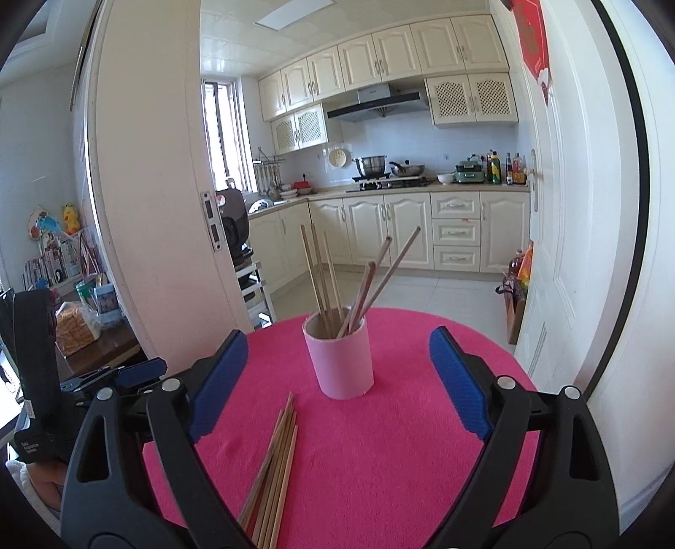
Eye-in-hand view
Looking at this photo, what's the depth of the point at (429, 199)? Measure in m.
1.93
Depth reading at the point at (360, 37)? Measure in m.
1.74
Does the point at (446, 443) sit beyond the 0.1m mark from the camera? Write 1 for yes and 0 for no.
1
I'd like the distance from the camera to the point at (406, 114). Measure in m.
2.16
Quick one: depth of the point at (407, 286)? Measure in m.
2.11
